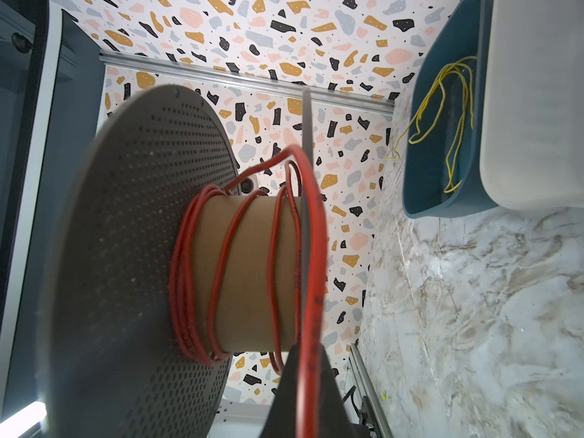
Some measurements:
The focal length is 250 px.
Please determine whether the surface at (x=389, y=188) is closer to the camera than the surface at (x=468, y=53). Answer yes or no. No.
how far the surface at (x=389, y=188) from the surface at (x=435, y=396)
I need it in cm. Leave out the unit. 44.7
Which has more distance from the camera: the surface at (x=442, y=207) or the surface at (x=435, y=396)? surface at (x=435, y=396)
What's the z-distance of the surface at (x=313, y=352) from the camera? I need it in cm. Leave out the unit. 6.4
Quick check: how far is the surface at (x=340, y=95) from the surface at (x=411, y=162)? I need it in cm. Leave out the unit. 48.4
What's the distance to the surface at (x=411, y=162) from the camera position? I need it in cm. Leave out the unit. 38.0
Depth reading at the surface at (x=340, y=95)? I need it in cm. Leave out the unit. 77.0
